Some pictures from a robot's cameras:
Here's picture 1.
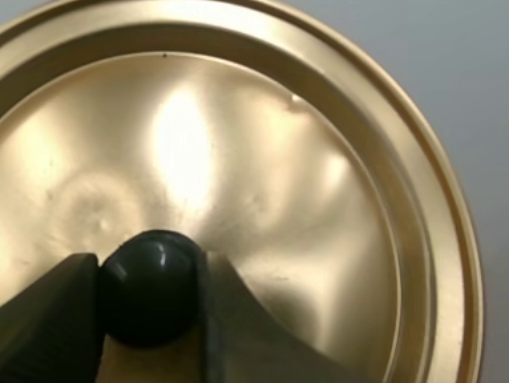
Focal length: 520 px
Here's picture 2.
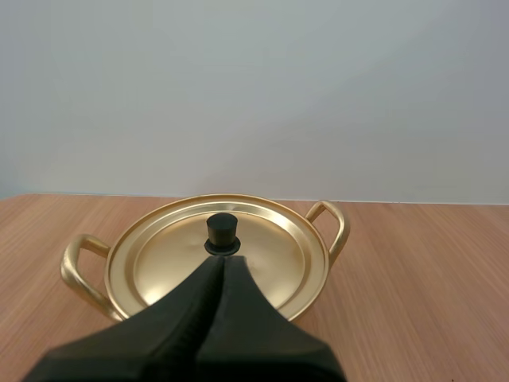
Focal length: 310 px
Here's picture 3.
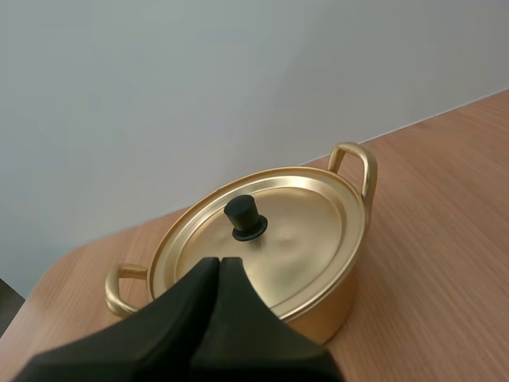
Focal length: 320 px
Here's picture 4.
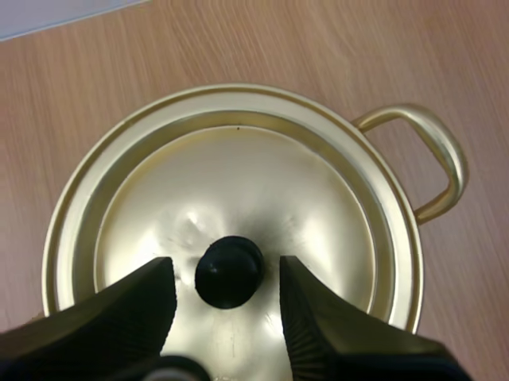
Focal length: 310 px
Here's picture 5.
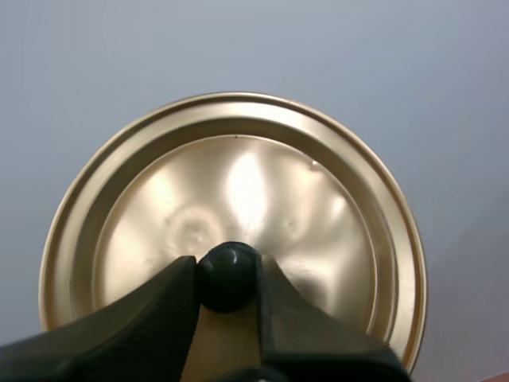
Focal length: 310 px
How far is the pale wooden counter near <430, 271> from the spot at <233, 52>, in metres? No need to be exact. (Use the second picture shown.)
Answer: The estimated distance from the spot at <233, 52> to the pale wooden counter near <430, 271> is 0.33 m.
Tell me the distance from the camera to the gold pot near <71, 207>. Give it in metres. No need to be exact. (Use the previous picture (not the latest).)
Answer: Measured from the camera, the gold pot near <71, 207> is 0.15 m away.
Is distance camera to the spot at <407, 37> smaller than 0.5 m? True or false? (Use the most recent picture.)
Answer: true
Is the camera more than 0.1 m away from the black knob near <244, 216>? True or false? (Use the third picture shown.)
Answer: true
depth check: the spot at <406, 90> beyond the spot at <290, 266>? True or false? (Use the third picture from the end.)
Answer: true
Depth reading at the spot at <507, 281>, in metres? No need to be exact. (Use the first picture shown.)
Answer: Relative to the camera, the spot at <507, 281> sits at a depth of 0.51 m.
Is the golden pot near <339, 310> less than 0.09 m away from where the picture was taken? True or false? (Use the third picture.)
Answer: false
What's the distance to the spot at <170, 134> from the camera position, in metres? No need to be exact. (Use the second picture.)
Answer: The camera is separated from the spot at <170, 134> by 0.40 m.
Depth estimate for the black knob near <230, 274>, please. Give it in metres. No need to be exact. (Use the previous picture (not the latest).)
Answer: Seen from the camera, the black knob near <230, 274> lies at a depth of 0.11 m.
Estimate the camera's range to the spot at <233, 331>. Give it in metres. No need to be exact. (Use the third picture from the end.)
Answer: The z-distance from the camera to the spot at <233, 331> is 0.06 m.
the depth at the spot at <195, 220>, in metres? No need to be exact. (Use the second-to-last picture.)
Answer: The spot at <195, 220> lies at roughly 0.15 m from the camera.
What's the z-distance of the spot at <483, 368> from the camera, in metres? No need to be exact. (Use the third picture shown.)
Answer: The range from the camera to the spot at <483, 368> is 0.18 m.
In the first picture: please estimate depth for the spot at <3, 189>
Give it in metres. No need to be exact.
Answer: Relative to the camera, the spot at <3, 189> sits at a depth of 0.15 m.
